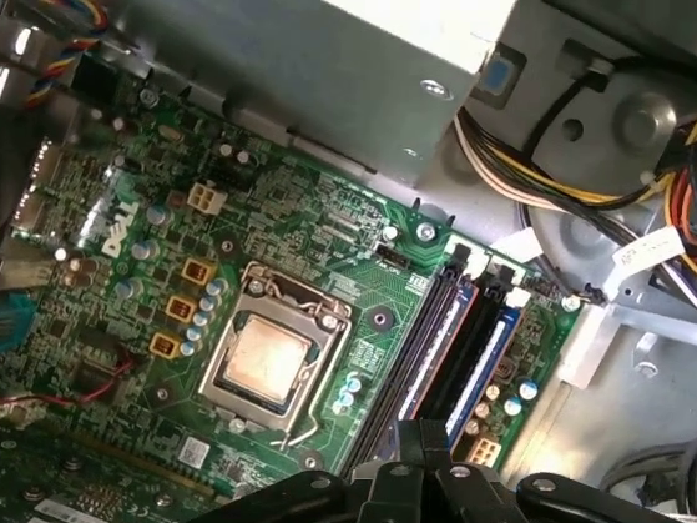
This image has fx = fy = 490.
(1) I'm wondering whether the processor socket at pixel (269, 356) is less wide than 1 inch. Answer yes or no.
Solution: no
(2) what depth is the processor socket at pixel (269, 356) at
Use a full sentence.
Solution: The distance between the lens and the processor socket at pixel (269, 356) is 218 millimeters.
